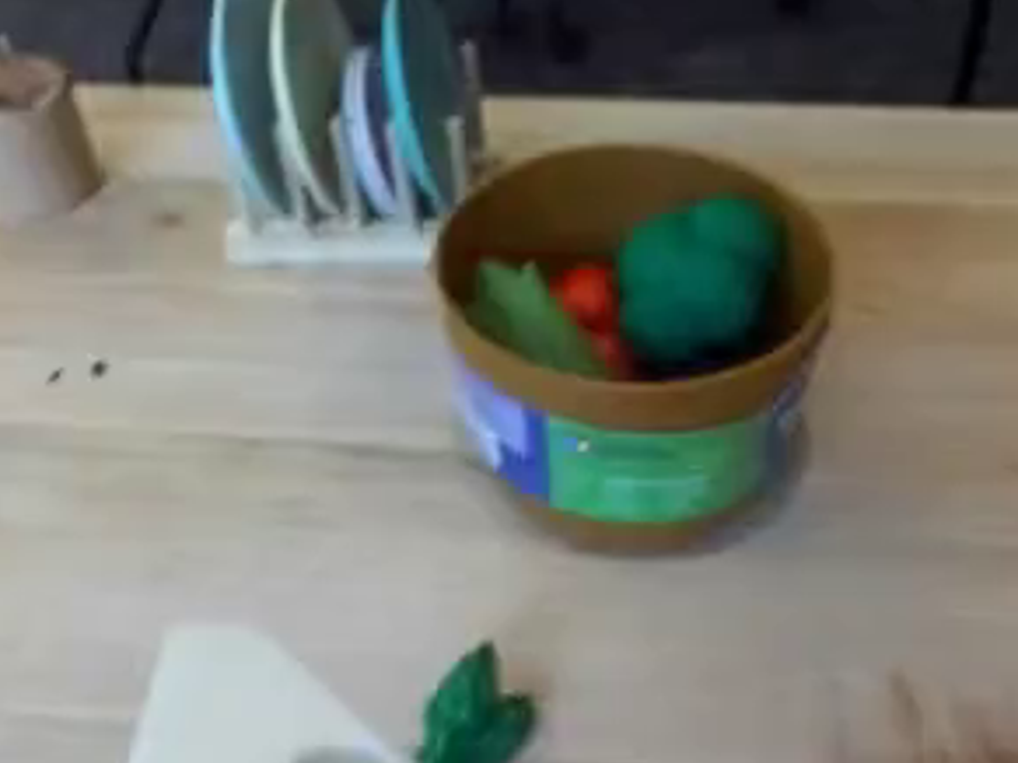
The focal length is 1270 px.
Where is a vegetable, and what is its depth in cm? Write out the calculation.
Position in the image: (470, 726)
Endpoints: (435, 690), (516, 756)
Apparent size = √((516 - 435)² + (756 - 690)²) = 104 px
True size ≈ 3.4 cm
Depth = focal length · true size / apparent size = 1270 · 3.4 / 104 = 41.5 cm
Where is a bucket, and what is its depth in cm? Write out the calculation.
Position in the image: (638, 351)
Endpoints: (633, 152), (633, 551)
Apparent size = 551 - 152 = 399 px
True size ≈ 15.4 cm
Depth = focal length · true size / apparent size = 1270 · 15.4 / 399 = 49.0 cm
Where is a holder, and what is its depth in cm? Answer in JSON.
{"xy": [26, 141], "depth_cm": 60.8}
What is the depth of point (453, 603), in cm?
46.4
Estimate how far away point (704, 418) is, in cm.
40.7
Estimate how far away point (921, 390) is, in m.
0.53
